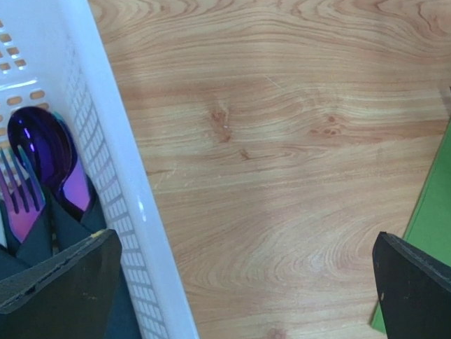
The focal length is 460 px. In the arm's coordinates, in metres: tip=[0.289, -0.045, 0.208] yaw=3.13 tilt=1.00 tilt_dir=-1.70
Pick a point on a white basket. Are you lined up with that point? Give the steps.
White basket: pixel (110, 171)
Where the gripper would land, going straight down: (198, 240)
Offset right in the picture ≈ -0.057 m
Offset up in the picture ≈ 0.037 m
Picture right, in the arm's axes = (cos(yaw), sin(yaw)) = (cos(3.13), sin(3.13)) = (-1.000, 0.012)
Picture up, in the arm's axes = (-sin(yaw), cos(yaw)) = (-0.012, -1.000)
Move = offset right × picture right + offset up × picture up = -0.057 × (-1.000, 0.012) + 0.037 × (-0.012, -1.000) = (0.057, -0.038) m
New position = tip + move = (0.289, -0.045) + (0.057, -0.038) = (0.346, -0.083) m
Distance to move = √(0.057² + (-0.038)²) = 0.069 m
Lined up (within 0.02 m)? 0.069 ≥ 0.02, so no
